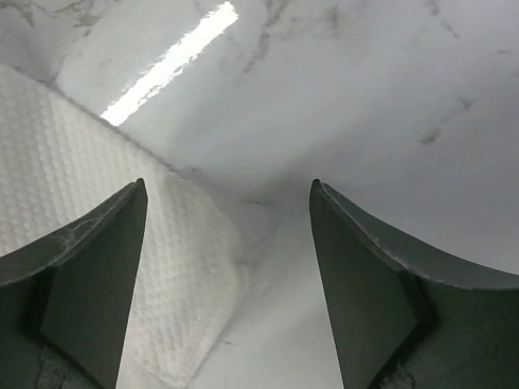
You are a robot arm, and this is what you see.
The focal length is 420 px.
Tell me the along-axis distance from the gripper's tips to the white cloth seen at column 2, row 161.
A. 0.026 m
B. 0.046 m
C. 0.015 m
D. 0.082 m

A.

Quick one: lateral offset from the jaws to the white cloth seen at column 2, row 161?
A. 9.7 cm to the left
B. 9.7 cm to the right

A.

